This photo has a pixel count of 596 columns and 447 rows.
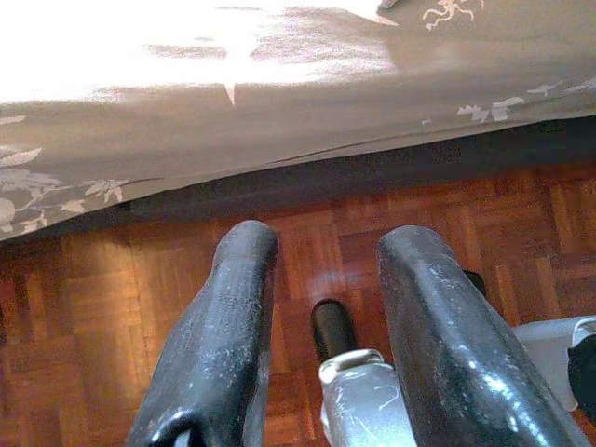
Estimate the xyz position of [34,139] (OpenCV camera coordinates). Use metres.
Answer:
(-0.202, -0.062, 0.282)

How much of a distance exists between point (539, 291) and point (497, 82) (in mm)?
538

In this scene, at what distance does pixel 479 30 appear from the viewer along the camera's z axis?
272 millimetres

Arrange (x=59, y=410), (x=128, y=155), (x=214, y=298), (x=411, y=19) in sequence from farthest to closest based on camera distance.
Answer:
(x=59, y=410) → (x=128, y=155) → (x=411, y=19) → (x=214, y=298)

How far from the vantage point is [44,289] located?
2.284 ft

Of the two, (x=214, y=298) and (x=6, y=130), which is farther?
(x=6, y=130)

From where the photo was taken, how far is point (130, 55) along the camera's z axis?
0.266 m

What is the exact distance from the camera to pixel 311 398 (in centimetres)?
68.6

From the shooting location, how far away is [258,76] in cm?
27.8

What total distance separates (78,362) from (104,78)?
623 mm

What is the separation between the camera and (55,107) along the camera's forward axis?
27.1 centimetres

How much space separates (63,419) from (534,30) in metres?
0.888

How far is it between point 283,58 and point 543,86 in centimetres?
23.8

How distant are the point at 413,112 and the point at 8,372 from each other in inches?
32.12

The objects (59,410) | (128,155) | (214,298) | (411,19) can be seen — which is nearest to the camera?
(214,298)

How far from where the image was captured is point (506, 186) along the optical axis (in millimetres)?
716

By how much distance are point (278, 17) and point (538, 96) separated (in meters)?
0.261

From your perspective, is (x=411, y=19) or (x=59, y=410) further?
(x=59, y=410)

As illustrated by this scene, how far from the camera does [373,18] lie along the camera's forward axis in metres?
0.263

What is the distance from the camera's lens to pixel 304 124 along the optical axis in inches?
12.89

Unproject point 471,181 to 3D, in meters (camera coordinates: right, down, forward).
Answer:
(0.318, -0.076, 0.713)

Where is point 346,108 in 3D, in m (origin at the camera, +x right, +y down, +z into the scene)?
(0.036, -0.094, 0.315)

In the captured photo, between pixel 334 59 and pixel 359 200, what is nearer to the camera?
pixel 334 59
